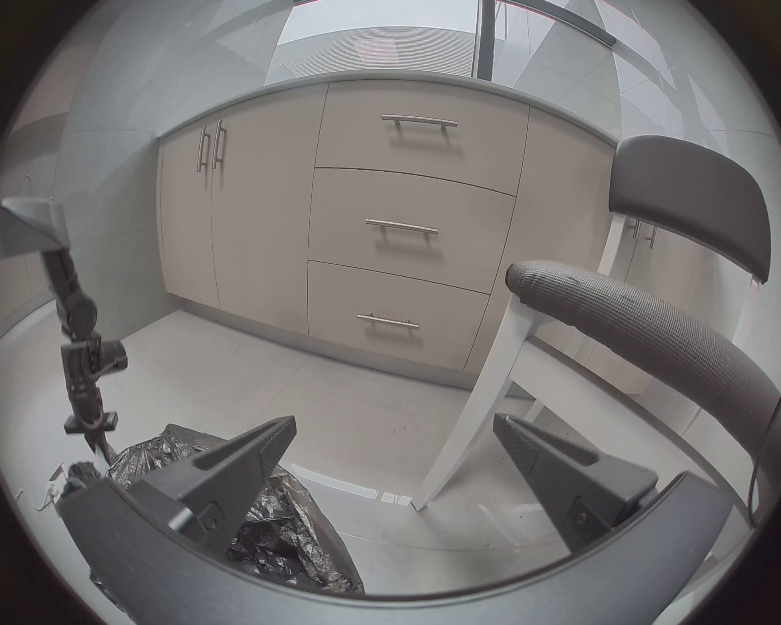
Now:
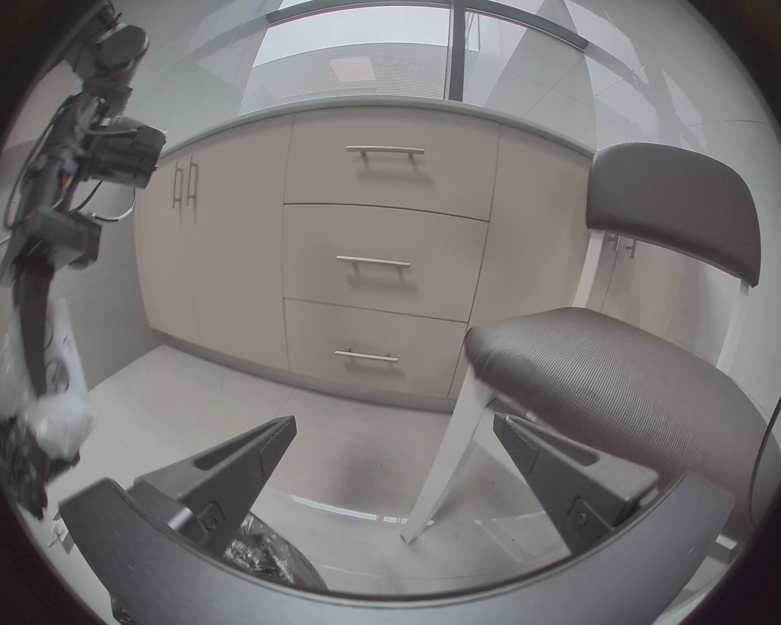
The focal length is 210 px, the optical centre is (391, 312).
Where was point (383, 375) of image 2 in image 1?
[402, 343]
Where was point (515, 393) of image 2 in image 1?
[558, 309]
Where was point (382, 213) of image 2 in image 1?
[413, 181]
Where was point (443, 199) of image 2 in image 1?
[473, 172]
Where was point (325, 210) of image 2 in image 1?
[357, 175]
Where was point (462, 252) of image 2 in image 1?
[488, 223]
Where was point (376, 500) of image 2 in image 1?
[388, 466]
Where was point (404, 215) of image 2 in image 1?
[434, 184]
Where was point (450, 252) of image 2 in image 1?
[477, 223]
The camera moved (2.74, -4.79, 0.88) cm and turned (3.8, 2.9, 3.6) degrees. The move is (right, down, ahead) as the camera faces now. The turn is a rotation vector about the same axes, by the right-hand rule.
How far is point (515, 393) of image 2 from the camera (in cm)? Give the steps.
Same point in image 1: (558, 309)
Lens distortion: too large to triangulate
Estimated depth ≈ 10.8 cm
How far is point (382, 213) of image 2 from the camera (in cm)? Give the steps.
Same point in image 1: (413, 181)
Lens distortion: too large to triangulate
Estimated depth ≈ 40.4 cm
